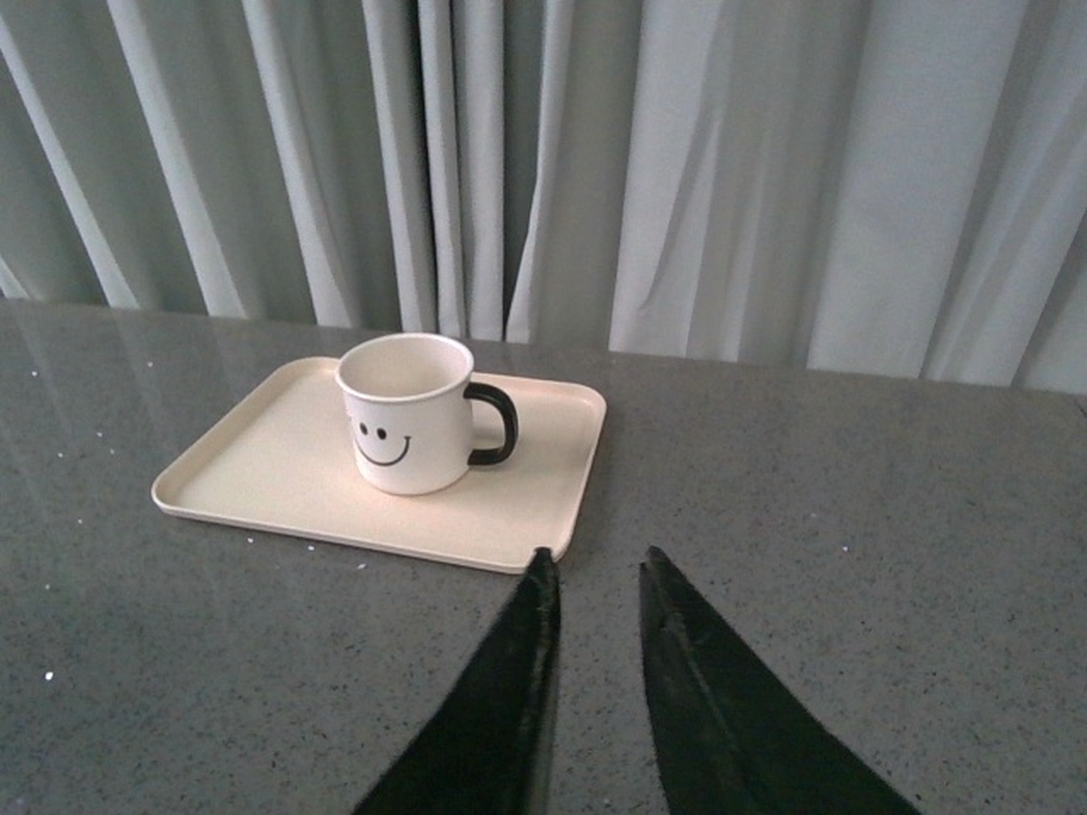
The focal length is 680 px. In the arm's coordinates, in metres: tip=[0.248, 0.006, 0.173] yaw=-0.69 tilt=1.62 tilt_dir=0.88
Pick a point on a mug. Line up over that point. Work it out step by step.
Mug: pixel (410, 413)
Going straight down, the gripper lands: below the image
Offset right in the image ≈ -0.098 m
Offset up in the image ≈ 0.312 m
Image right, in the arm's axes = (cos(yaw), sin(yaw)) = (cos(-0.69), sin(-0.69)) = (0.771, -0.637)
Image up, in the arm's axes = (-sin(yaw), cos(yaw)) = (0.637, 0.771)
Move = offset right × image right + offset up × image up = -0.098 × (0.771, -0.637) + 0.312 × (0.637, 0.771) = (0.123, 0.303) m
New position = tip + move = (0.248, 0.006) + (0.123, 0.303) = (0.371, 0.309) m
Distance to move = √(0.123² + 0.303²) = 0.327 m
Lined up already (within 0.02 m)? 0.327 ≥ 0.02, so no
